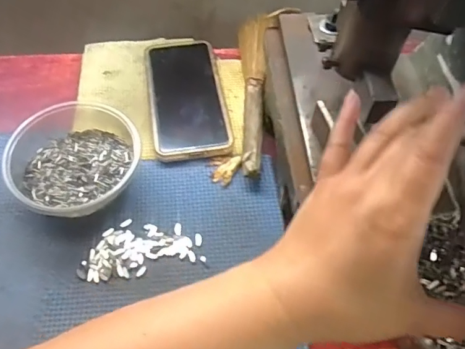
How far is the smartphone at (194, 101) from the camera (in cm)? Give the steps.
Edge pixels: (182, 41), (195, 159)
Real span across the line of sight ≈ 12.3 cm
Apparent span = √((195 - 182)² + (159 - 41)²) = 119 px
Focal length ≈ 460 px
Distance = focal length × real span / apparent span = 460 × 12.3 / 119 = 47.5 cm
